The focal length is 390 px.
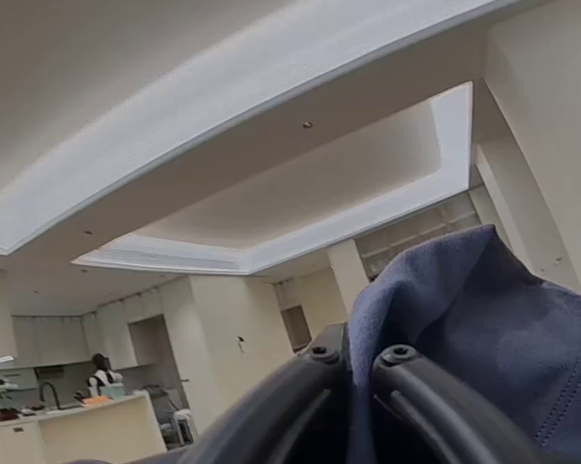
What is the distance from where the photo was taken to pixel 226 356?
561.1cm

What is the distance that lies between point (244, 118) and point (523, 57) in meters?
1.475

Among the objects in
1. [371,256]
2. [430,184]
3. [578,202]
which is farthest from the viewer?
[371,256]

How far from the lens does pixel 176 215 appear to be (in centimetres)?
397.0

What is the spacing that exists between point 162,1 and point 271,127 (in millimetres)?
913

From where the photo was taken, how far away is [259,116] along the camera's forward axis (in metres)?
2.032

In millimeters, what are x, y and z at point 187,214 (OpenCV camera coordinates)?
(-1064, -156, 4001)

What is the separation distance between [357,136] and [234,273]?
3.670 m

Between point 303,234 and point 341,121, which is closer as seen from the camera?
point 341,121

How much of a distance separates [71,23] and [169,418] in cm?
530.3

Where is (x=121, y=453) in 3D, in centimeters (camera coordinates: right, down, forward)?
(-198.1, 255.9, 389.6)

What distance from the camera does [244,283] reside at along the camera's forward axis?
22.240 ft

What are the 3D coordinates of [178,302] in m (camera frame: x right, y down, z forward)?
(-1.598, 1.029, 5.525)

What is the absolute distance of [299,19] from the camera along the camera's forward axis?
1821 mm

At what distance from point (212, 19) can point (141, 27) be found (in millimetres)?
350

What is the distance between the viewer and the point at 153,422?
4508 millimetres

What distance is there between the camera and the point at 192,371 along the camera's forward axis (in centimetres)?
533.6

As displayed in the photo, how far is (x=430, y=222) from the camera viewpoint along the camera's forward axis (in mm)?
5620

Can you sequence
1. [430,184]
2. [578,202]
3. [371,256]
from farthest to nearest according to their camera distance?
[371,256]
[430,184]
[578,202]

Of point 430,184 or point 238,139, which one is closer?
point 238,139

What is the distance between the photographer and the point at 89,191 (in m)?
2.468

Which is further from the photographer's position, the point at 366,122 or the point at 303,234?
the point at 303,234

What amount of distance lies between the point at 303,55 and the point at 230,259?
4.656 m
